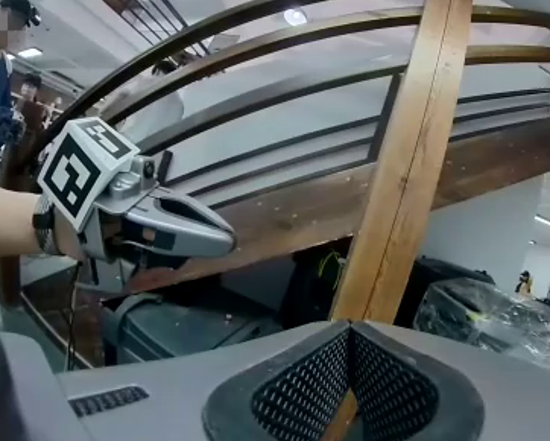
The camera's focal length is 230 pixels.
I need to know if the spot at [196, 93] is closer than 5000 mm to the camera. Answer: yep
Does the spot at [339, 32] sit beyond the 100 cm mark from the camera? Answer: nope
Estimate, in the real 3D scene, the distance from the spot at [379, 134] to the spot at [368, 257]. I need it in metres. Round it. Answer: approximately 1.66 m
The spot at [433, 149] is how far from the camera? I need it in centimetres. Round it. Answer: approximately 43 cm
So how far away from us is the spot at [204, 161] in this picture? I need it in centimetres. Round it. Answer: approximately 223 cm
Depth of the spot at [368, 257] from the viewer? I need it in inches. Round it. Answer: approximately 19 in
